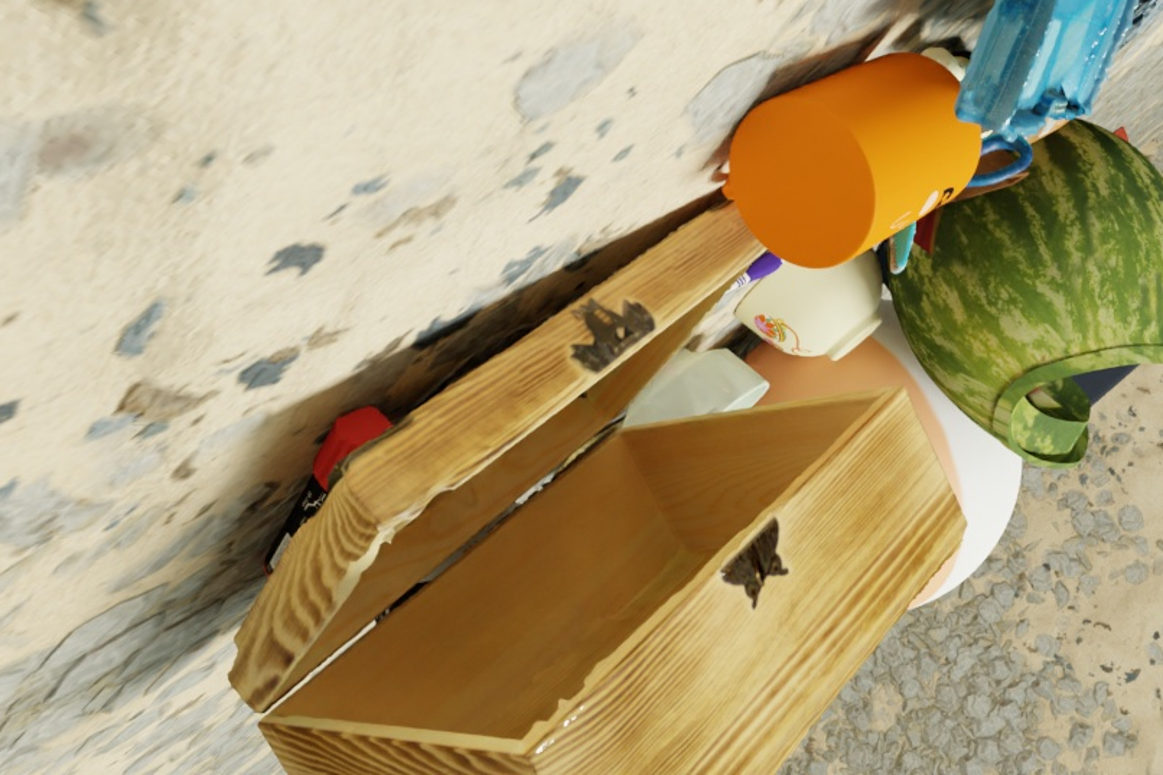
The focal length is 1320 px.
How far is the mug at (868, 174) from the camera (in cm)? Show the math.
Opposite edges: (722, 190), (959, 84)
True span ≈ 12.1 cm
Span in pixels = √((959 - 722)² + (190 - 84)²) = 260 px
Distance = focal length · true span / span in pixels = 1320 · 12.1 / 260 = 61.4 cm
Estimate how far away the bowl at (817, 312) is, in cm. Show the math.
Opposite edges: (733, 314), (879, 315)
True span ≈ 11.0 cm
Span in pixels = √((879 - 733)² + (315 - 314)²) = 146 px
Distance = focal length · true span / span in pixels = 1320 · 11.0 / 146 = 99.5 cm
